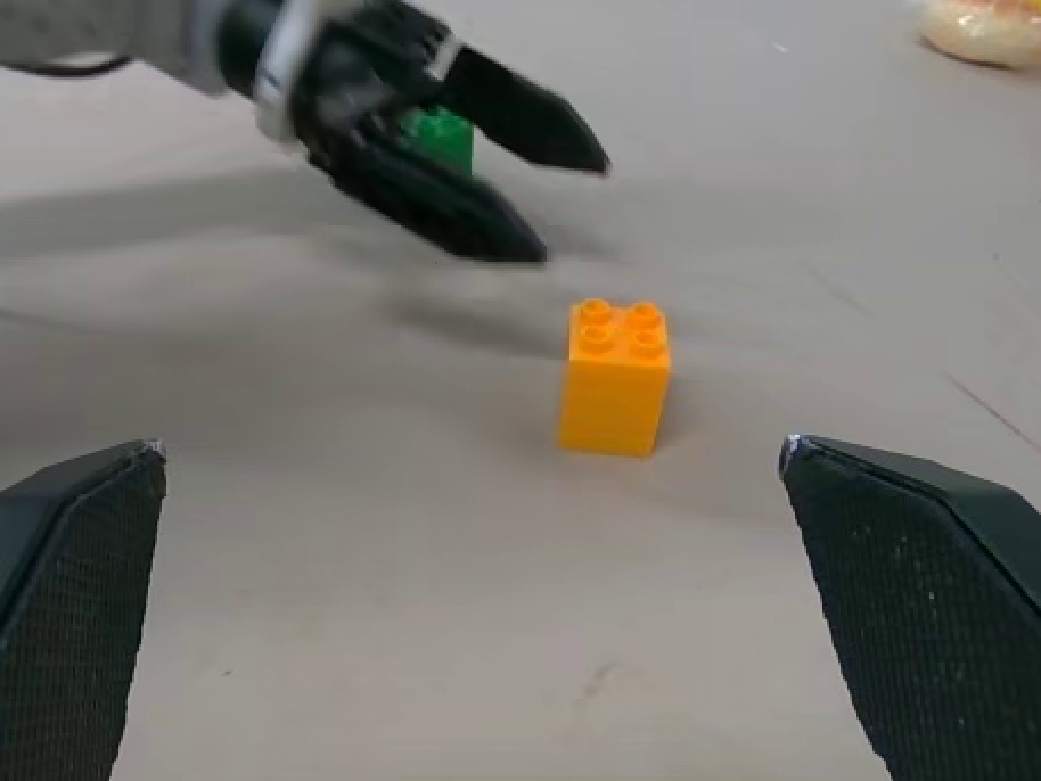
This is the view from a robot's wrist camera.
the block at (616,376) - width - 0.03 m
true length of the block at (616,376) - 0.05 m
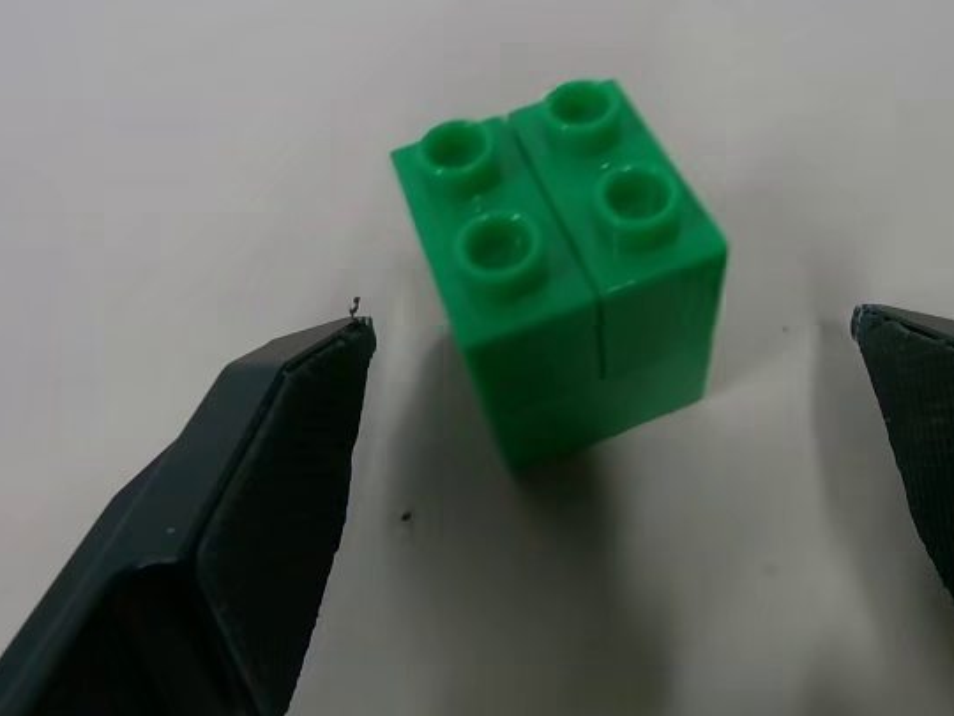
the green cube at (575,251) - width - 0.03 m
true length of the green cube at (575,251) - 0.05 m
